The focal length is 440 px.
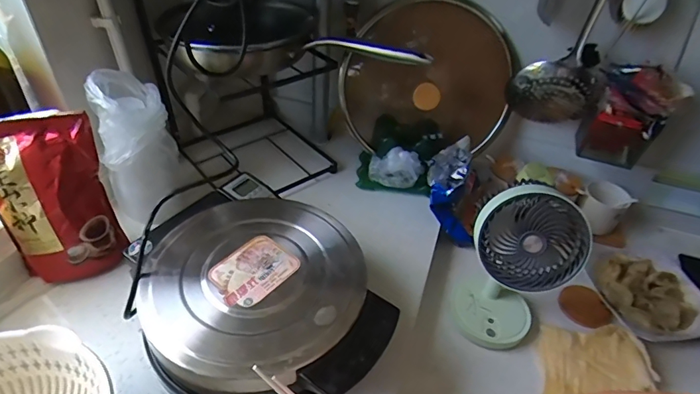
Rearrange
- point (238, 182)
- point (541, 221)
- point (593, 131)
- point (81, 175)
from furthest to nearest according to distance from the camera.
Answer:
point (593, 131) → point (238, 182) → point (81, 175) → point (541, 221)

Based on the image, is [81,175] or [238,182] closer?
[81,175]

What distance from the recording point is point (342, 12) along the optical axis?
79.4cm

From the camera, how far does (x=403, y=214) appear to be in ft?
2.678

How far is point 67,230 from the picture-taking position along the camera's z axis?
61.0 cm

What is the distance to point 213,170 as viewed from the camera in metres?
0.856

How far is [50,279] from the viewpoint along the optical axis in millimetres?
646

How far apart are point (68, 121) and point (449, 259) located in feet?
2.106

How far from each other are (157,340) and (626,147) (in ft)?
2.604

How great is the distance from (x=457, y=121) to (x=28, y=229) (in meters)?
0.867

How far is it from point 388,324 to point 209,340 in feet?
0.674

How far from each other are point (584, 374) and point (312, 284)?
0.421 meters

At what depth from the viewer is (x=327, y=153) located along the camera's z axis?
969 mm

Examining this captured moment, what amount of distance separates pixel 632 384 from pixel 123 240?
0.785 meters

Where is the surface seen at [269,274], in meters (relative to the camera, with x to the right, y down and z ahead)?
(-0.102, 0.098, 0.557)

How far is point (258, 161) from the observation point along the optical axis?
923mm

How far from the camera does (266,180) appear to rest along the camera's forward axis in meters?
0.881

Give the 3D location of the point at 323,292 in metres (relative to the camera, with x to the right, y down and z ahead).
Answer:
(-0.033, 0.118, 0.546)

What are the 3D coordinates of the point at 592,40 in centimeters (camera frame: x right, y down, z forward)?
(43.0, -27.7, 77.8)

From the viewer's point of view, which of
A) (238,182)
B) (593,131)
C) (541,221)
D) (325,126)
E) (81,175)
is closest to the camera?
(541,221)

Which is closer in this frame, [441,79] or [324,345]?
[324,345]

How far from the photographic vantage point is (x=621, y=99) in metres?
0.728

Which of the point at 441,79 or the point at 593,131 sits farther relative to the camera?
the point at 441,79
